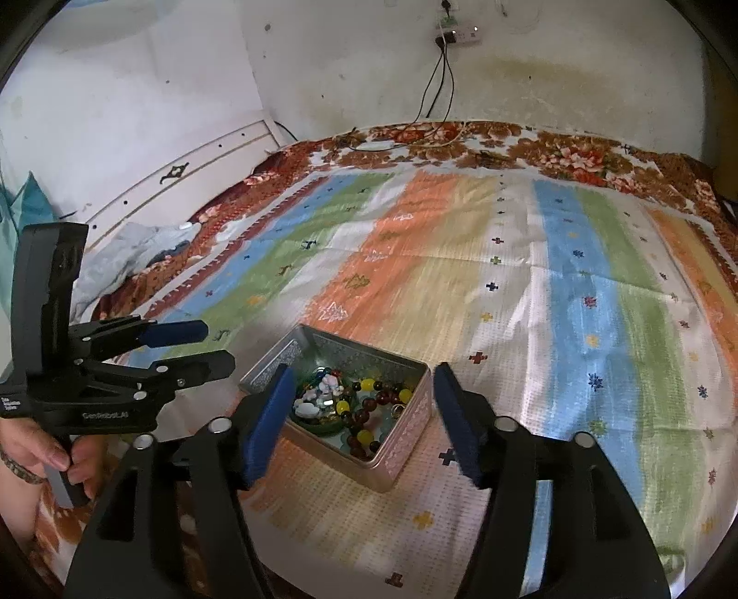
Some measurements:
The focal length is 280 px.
What is the direct line distance between the surface at column 169, row 274 and the surface at column 551, row 150? A rough figure will do.
1165 mm
Depth reading at the surface at column 537, row 322? A rough figure will do.
293 mm
Find which of the surface at column 344, row 437 and the surface at column 169, row 274 lies farther from the camera.
the surface at column 169, row 274
What margin of depth does the surface at column 187, row 249 have over the surface at column 434, row 428? A rough figure will do.
428 mm
Does the camera see the surface at column 421, row 101 at a greater distance than the surface at column 551, row 150? Yes or no?
yes
From the surface at column 537, row 322, how far is the surface at column 421, row 101? A rough figure will do.
1018 mm
